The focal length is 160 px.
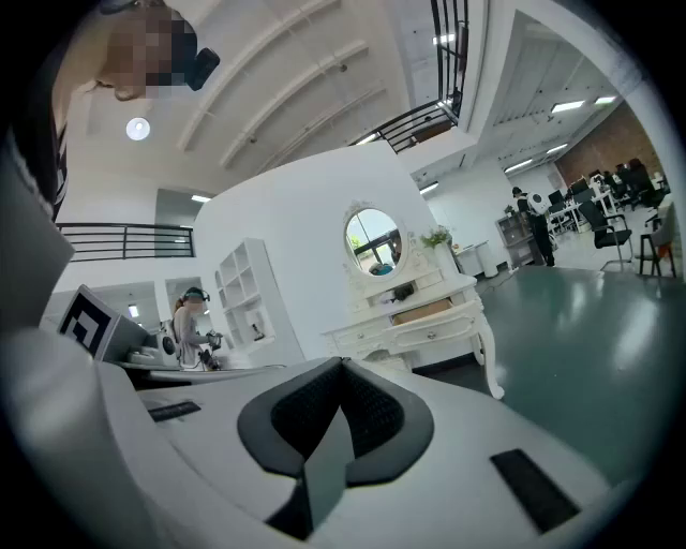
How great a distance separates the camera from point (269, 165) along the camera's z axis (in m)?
4.60

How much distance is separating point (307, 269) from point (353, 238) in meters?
0.55

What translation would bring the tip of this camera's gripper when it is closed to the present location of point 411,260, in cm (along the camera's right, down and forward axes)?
(50.5, -15.4, 102.7)

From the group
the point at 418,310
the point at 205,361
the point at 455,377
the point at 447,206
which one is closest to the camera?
the point at 418,310

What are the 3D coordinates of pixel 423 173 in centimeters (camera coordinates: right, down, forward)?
(154.0, -192.3, 261.4)

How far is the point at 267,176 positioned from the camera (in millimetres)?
1739

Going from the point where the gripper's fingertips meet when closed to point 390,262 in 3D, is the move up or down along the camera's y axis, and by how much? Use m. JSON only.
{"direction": "up", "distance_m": 0.144}

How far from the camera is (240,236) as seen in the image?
2.00 m

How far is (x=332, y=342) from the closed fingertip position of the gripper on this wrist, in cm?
98.0

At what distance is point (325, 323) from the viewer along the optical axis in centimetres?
152.1

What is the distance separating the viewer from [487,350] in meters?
0.62

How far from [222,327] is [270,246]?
200.9cm

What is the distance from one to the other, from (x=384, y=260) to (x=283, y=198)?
127.6cm

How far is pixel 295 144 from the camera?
414.9cm

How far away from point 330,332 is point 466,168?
437.1 centimetres

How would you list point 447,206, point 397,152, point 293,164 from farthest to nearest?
1. point 447,206
2. point 397,152
3. point 293,164

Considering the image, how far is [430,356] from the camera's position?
1.14m

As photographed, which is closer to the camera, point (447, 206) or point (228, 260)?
point (228, 260)

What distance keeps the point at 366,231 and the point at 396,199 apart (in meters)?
0.34

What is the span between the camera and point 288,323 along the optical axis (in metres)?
1.69

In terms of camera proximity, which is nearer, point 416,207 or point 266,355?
point 416,207

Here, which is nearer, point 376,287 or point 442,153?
point 376,287

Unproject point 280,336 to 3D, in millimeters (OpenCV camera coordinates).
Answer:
(-646, 641, 1540)

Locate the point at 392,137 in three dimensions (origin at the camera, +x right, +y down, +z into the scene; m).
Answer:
(0.957, -2.629, 2.512)

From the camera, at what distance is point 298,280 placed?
1618mm

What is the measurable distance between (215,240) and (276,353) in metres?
2.22

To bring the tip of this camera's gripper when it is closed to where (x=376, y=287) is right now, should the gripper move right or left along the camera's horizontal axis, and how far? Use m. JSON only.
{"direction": "right", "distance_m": 0.272}
